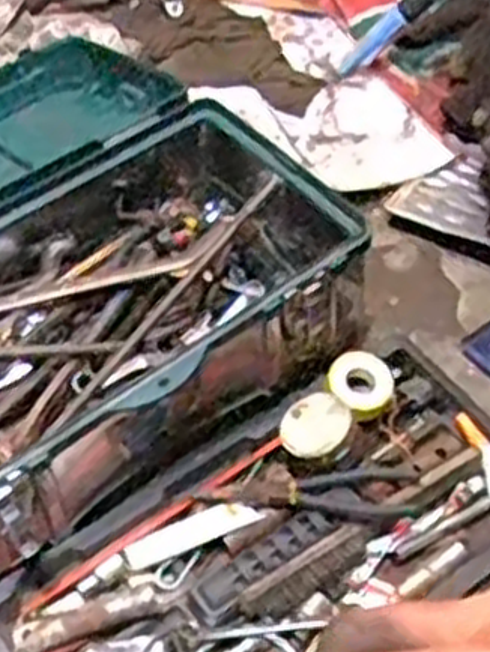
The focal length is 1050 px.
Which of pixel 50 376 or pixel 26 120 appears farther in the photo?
pixel 26 120

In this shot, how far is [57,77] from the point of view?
1052 mm

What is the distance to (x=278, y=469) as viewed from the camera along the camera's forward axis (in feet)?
2.778

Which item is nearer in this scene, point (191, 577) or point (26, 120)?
point (191, 577)

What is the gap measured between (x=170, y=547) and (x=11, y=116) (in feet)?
1.572

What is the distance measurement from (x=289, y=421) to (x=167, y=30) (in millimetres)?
560

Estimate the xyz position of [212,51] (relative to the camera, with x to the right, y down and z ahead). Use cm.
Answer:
(-3.6, -30.4, 117.3)

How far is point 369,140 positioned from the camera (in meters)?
1.096

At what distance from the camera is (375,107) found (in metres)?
1.120

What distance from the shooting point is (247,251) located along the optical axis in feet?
3.129

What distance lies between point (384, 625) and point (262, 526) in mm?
480

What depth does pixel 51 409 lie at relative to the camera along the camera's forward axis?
2.713ft

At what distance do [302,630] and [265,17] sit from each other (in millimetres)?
729

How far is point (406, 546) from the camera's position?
810 millimetres

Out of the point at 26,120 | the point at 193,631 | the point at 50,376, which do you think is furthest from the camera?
the point at 26,120

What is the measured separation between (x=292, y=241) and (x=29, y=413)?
0.957 feet

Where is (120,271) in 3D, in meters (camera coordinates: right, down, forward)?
(-0.102, -0.045, 0.855)

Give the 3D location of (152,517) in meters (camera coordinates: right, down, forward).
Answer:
(-0.072, 0.149, 0.804)

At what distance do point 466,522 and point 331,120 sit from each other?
478mm

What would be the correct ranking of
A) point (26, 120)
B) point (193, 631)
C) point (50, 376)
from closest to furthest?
point (193, 631)
point (50, 376)
point (26, 120)

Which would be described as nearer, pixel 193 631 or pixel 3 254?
pixel 193 631

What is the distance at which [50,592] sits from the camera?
0.780 meters

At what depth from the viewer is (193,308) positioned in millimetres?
900
